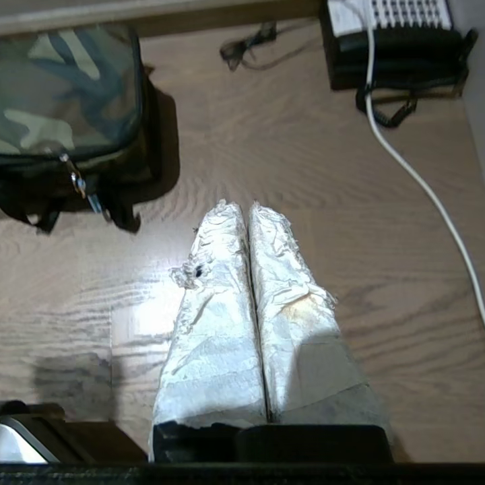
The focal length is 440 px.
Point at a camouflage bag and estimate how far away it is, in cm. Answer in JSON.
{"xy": [36, 126], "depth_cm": 57.7}
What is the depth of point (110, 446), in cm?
61.5
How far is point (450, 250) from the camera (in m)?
0.65
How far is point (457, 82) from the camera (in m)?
0.69
